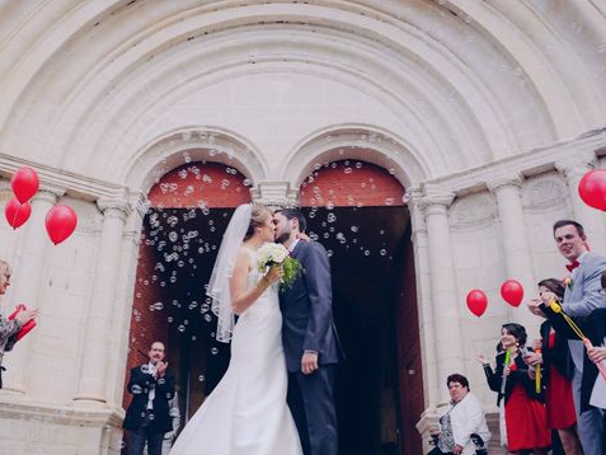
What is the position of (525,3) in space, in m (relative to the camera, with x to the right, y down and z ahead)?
(3.42, -3.46, 9.72)

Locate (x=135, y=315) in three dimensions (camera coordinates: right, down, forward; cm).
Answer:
(-268, 141, 971)

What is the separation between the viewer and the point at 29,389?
821 centimetres

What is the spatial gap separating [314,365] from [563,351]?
2.34 metres

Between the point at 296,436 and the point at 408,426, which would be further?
the point at 408,426

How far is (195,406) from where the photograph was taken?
14.4 m

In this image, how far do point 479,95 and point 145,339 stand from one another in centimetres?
669

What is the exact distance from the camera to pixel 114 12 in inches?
408

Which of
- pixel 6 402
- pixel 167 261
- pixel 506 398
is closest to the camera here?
pixel 506 398

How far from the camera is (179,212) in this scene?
1062cm

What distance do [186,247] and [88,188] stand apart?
3.12 metres

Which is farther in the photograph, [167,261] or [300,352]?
[167,261]

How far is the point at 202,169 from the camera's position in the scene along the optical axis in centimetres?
1045

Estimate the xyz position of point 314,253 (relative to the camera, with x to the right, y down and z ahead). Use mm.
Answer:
(74, 173, 4121)

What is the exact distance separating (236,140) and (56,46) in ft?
10.8

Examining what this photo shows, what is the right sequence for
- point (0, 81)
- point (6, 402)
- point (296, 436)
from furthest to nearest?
point (0, 81), point (6, 402), point (296, 436)

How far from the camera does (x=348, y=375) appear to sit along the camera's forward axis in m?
17.2

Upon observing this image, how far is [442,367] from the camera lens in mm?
8429

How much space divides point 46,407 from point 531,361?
6065 mm

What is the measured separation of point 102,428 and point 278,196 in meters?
4.20

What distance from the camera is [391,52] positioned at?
1057 centimetres

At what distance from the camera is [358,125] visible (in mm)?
10104

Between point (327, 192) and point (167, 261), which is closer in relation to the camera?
point (327, 192)
